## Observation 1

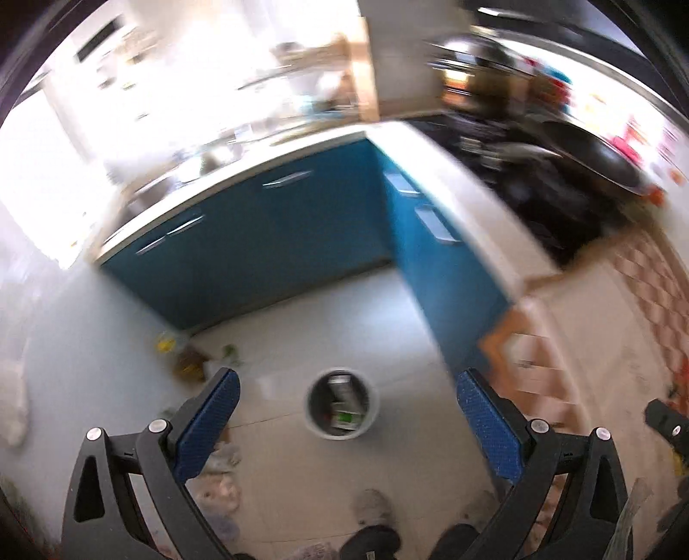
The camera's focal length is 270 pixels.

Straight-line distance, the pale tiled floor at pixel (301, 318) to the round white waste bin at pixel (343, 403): 503 millimetres.
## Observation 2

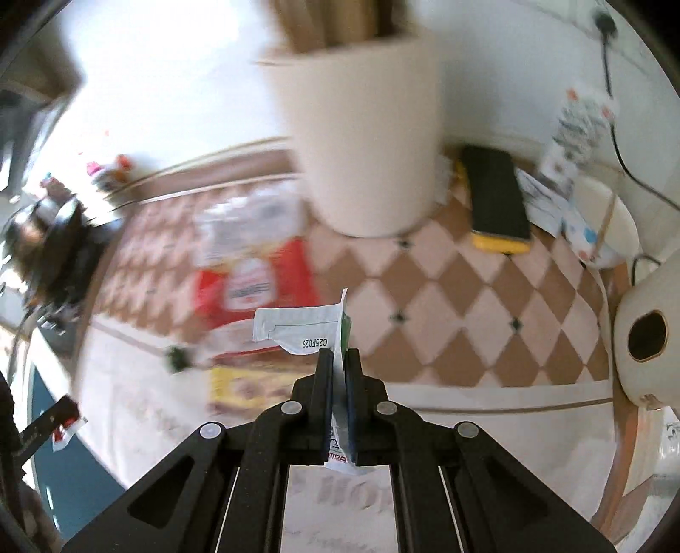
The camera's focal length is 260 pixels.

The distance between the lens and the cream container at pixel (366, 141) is 176 millimetres.
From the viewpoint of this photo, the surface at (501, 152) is 271 millimetres away.
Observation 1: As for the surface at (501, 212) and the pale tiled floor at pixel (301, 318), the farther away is the pale tiled floor at pixel (301, 318).
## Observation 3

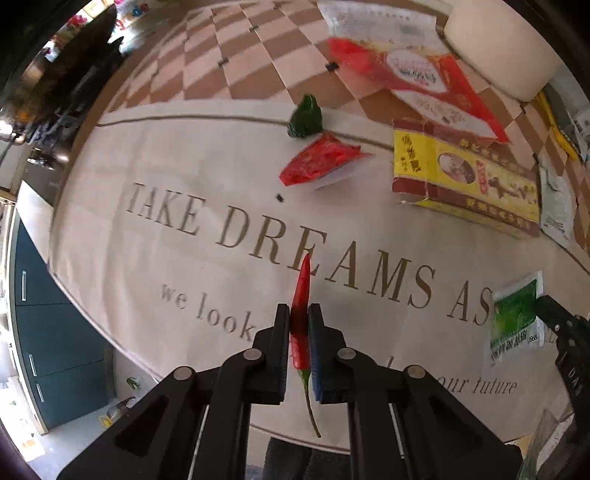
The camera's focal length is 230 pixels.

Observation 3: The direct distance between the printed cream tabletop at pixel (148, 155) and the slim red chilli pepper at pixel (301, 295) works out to 194 millimetres.
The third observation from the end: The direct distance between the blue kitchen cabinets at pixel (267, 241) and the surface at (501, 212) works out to 851 millimetres.
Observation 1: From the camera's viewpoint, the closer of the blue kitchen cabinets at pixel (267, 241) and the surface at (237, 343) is the blue kitchen cabinets at pixel (267, 241).
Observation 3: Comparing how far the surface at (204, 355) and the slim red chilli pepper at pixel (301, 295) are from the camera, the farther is the surface at (204, 355).
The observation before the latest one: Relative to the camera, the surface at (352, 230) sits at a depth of 274 millimetres.
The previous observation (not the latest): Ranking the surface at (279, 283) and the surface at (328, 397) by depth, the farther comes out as the surface at (279, 283).
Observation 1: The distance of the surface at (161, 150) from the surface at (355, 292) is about 1233 millimetres.
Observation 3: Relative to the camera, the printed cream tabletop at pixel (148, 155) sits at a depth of 170 millimetres.
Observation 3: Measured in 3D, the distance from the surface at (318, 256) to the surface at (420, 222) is 73 millimetres.
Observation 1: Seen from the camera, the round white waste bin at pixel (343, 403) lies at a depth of 932 millimetres.
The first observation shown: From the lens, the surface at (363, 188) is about 940 millimetres away.
